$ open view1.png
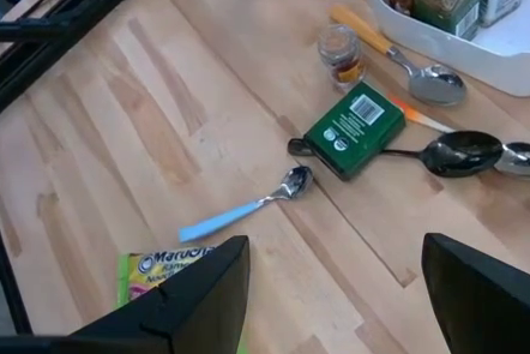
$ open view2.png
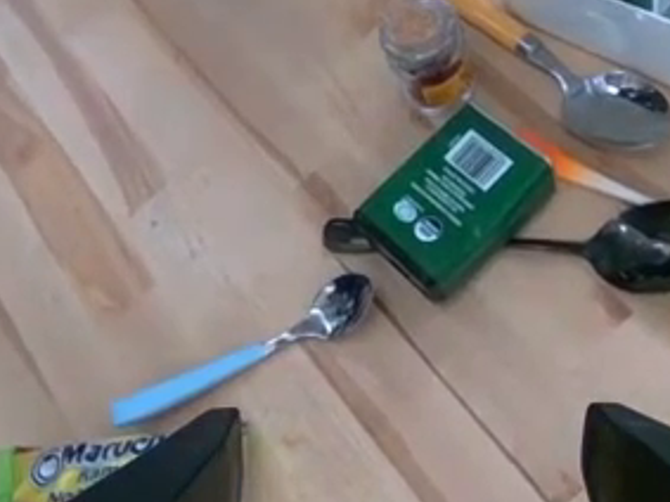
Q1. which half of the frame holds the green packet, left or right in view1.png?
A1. Left

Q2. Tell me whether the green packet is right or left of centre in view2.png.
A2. Left

